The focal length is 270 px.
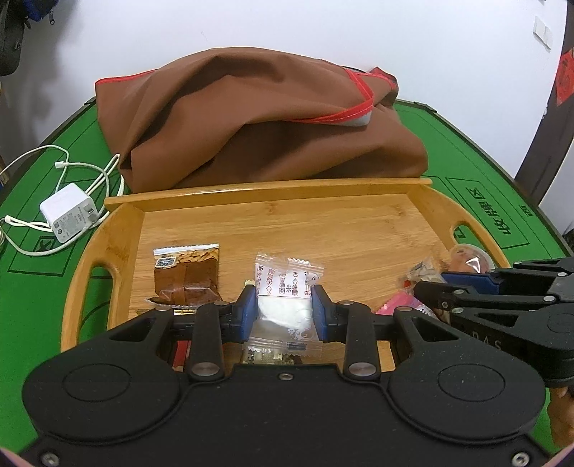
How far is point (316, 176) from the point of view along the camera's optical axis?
28.3 cm

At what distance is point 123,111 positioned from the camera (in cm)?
29.3

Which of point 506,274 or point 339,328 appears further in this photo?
point 506,274

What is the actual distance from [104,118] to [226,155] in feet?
1.135

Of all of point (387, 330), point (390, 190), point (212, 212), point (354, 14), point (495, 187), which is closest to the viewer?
point (387, 330)

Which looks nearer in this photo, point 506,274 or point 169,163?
point 506,274

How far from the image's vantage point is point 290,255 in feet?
0.733

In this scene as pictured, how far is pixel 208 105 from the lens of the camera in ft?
0.722

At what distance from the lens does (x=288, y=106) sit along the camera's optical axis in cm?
22.2

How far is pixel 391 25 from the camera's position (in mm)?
540

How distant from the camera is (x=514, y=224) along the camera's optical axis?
321 mm

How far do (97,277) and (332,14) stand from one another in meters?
0.729

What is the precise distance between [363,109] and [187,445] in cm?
28.5

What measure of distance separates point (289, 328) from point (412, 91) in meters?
0.826

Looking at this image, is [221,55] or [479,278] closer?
[479,278]

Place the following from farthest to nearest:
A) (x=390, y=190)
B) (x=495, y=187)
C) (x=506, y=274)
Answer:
(x=495, y=187) > (x=390, y=190) > (x=506, y=274)

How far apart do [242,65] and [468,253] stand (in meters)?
0.285

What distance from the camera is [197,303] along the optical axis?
0.525ft

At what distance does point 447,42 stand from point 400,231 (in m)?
0.757

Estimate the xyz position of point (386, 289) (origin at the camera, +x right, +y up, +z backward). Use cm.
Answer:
(8.4, -5.2, -20.7)

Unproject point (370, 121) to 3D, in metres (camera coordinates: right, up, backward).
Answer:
(0.094, 0.115, -0.269)

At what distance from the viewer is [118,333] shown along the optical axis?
72mm

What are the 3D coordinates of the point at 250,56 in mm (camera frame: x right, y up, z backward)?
(-37, 178, -239)
